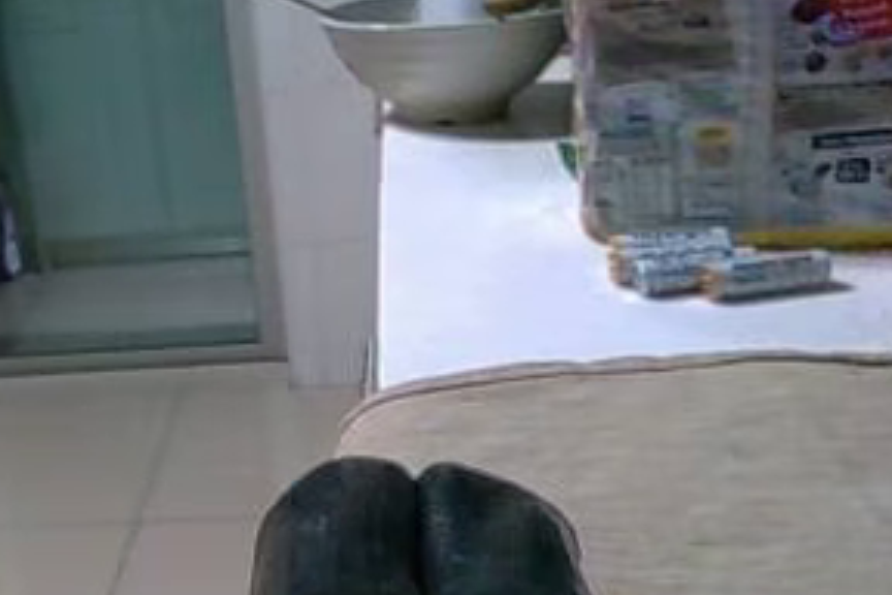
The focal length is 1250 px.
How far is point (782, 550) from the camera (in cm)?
30.7
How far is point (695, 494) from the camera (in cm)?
33.4
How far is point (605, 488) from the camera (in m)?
0.342
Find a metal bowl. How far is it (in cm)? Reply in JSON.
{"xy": [438, 72], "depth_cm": 72.4}
